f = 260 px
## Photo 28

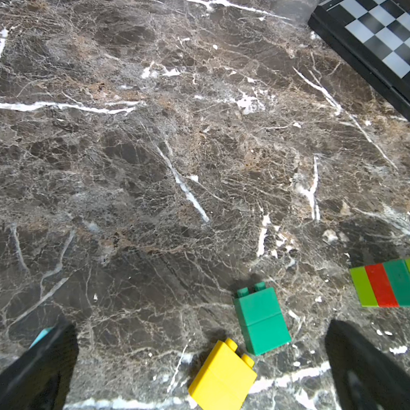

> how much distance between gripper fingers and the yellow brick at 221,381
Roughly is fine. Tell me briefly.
12cm.
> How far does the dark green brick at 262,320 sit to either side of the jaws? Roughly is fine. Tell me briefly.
Close to 5cm to the right.
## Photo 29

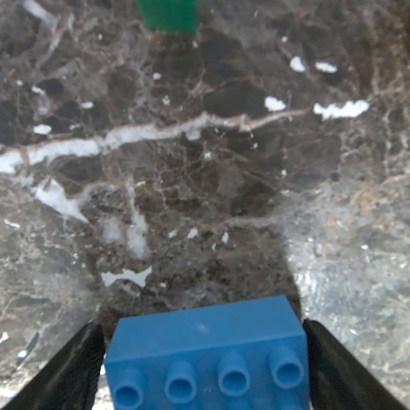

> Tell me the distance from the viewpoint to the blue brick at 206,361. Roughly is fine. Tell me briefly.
Around 8cm.
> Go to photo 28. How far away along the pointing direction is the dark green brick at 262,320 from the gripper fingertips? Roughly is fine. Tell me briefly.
7cm in the pointing direction.
